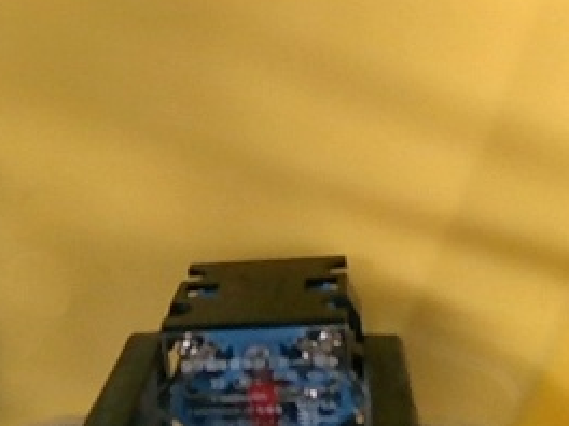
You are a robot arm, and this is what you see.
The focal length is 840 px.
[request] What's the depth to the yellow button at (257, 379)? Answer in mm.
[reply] 149 mm.
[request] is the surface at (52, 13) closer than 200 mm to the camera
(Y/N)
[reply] Y.
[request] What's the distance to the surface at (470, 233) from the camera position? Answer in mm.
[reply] 173 mm.
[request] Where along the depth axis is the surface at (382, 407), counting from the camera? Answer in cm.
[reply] 13.6 cm.
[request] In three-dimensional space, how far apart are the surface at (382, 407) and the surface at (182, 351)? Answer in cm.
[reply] 3.6 cm.
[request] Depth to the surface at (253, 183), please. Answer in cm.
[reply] 17.5 cm.
